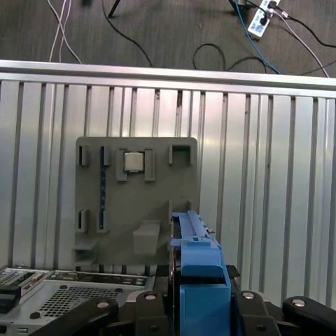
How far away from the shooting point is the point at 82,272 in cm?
47.3

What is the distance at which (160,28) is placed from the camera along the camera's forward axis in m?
1.35

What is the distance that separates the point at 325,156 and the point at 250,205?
159 mm

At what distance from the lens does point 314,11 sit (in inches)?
52.78

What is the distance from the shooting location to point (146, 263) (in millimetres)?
472

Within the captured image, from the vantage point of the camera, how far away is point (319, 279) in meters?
0.47

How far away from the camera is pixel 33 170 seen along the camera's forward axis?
489 millimetres

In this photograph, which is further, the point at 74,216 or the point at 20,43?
the point at 20,43

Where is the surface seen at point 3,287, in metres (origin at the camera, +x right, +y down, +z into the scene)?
(-0.208, 0.152, 0.353)

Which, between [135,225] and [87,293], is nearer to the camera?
[87,293]

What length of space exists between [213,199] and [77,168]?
239 mm

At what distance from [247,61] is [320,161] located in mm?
1007

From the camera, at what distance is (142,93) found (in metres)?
0.49

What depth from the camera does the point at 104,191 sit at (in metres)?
0.47

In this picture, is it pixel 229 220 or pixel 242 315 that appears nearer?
pixel 242 315

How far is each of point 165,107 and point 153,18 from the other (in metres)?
1.07

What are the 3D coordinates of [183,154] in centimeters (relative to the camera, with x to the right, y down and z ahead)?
(2.6, -2.3, 47.1)
